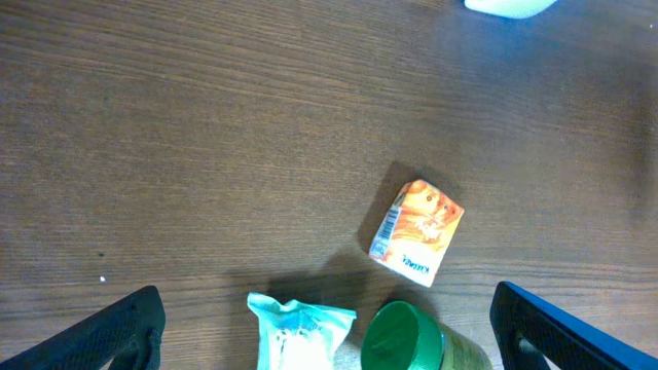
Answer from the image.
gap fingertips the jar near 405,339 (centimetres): 18
